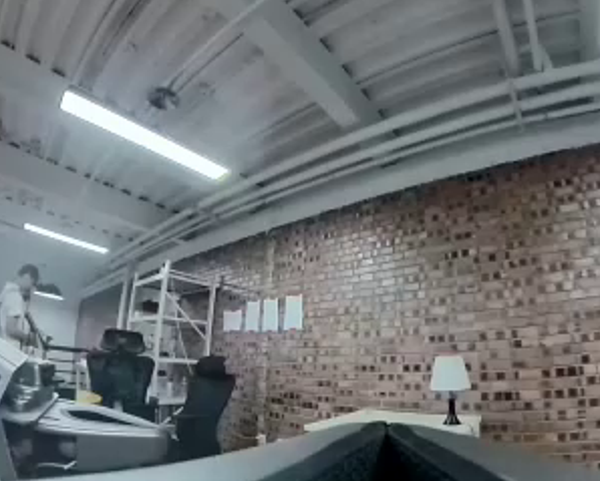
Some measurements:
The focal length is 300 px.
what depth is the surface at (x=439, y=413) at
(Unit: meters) 1.4 m
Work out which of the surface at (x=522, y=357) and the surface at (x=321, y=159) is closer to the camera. the surface at (x=522, y=357)
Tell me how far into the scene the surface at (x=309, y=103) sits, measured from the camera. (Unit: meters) 2.1 m
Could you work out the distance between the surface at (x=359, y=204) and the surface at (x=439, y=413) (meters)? 1.6 m
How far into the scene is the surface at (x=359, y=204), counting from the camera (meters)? 2.3 m
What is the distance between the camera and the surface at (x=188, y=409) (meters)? 2.0 m
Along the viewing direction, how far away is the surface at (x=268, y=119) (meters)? 2.3 m
